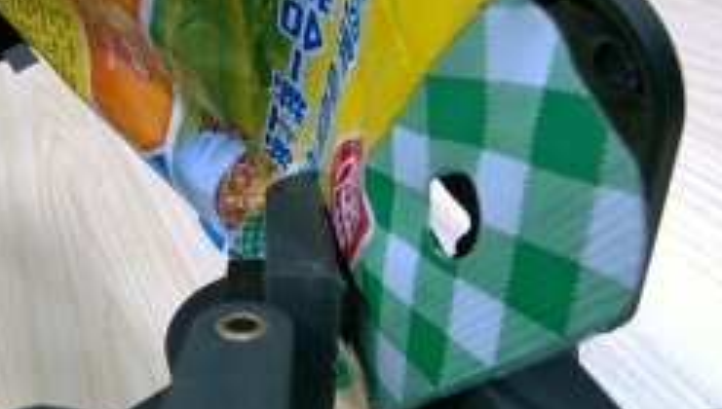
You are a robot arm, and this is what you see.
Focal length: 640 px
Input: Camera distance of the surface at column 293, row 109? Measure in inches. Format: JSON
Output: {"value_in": 4.3}
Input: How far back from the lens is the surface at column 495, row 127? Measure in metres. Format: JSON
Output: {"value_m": 0.064}
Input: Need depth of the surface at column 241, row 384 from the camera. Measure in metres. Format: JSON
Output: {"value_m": 0.061}
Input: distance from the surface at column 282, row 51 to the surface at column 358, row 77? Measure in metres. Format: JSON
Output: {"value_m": 0.042}
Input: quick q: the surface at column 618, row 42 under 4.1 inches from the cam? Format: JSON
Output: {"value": true}
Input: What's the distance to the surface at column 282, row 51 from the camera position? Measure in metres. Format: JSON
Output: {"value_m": 0.120}
